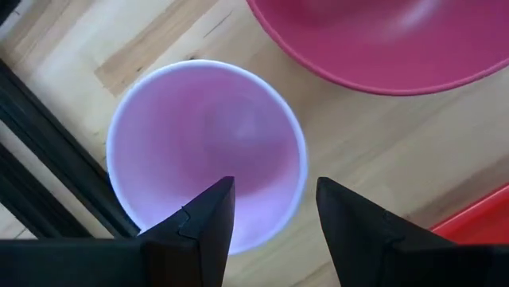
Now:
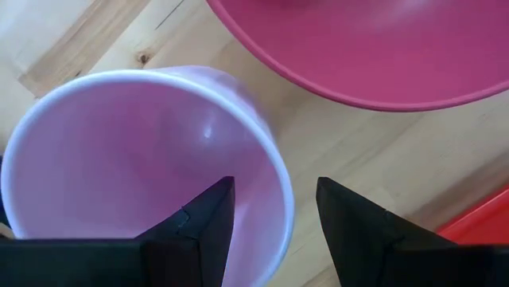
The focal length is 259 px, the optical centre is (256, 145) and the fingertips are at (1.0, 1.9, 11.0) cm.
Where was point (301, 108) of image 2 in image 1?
[321, 105]
